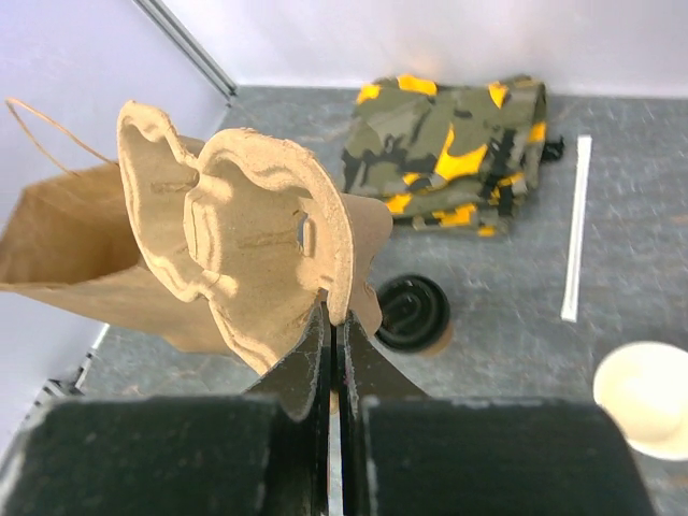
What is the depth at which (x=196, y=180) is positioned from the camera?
0.859 feet

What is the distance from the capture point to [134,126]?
0.756 ft

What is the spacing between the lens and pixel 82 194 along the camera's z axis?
1.630ft

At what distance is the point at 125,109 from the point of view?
0.22 meters

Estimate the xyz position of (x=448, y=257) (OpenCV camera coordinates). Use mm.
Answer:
(142, -2, 562)

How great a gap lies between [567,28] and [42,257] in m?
0.69

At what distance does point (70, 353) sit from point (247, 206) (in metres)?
0.86

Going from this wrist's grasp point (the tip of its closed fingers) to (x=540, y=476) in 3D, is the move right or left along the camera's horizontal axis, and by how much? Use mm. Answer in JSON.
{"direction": "right", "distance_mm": 16}

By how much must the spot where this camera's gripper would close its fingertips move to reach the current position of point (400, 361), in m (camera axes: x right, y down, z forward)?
(0.076, 0.110, 0.386)

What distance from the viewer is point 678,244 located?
1.481ft

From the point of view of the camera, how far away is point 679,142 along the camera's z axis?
49.2cm

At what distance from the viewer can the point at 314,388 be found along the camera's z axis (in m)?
0.08

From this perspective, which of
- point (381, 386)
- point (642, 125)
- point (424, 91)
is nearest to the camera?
point (381, 386)

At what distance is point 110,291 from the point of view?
40.5 centimetres

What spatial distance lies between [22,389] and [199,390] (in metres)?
0.41

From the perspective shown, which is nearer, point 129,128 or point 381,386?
point 381,386

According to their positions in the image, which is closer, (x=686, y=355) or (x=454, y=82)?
(x=686, y=355)

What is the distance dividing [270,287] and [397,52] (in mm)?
586

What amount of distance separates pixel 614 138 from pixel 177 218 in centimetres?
53.4

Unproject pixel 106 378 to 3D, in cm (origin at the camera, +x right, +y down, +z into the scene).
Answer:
(-42.7, 21.8, 75.6)

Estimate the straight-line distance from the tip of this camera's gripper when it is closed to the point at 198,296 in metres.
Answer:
0.10

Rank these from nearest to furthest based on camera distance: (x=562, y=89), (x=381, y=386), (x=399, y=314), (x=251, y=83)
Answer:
1. (x=381, y=386)
2. (x=399, y=314)
3. (x=562, y=89)
4. (x=251, y=83)

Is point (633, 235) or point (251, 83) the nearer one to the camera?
point (633, 235)

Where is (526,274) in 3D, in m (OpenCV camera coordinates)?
(0.224, 0.019, 0.509)

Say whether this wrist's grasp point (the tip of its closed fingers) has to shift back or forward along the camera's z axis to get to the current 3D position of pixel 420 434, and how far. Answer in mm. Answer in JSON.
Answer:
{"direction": "back", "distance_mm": 117}

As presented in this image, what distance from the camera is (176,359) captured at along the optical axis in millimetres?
699

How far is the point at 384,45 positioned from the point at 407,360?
0.48 metres
